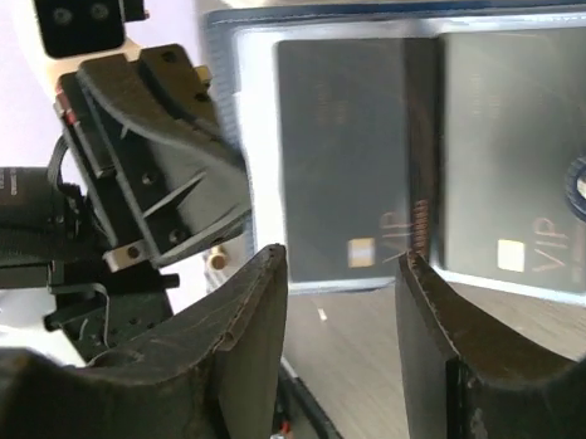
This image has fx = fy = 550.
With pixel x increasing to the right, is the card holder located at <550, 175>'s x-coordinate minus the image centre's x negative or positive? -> positive
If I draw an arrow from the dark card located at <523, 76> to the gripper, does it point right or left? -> left
